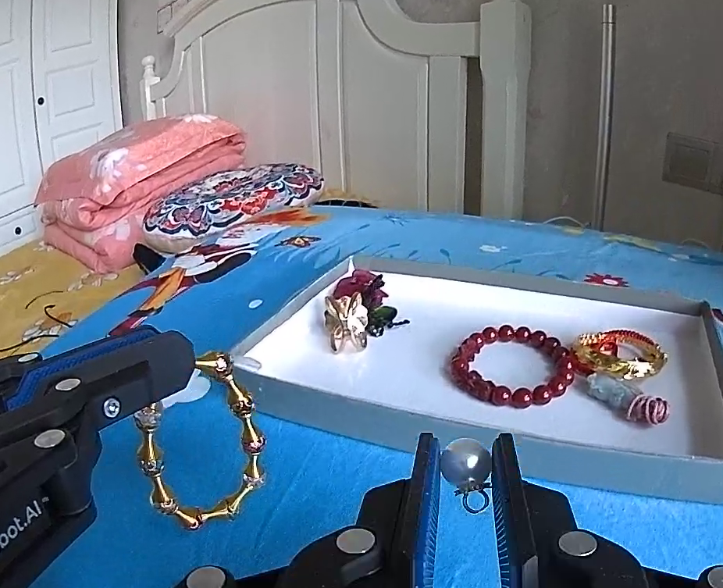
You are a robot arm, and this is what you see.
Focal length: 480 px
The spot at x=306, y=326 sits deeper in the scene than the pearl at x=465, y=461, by 243mm.
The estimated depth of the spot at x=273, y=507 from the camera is 219mm.
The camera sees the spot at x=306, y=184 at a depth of 914mm.
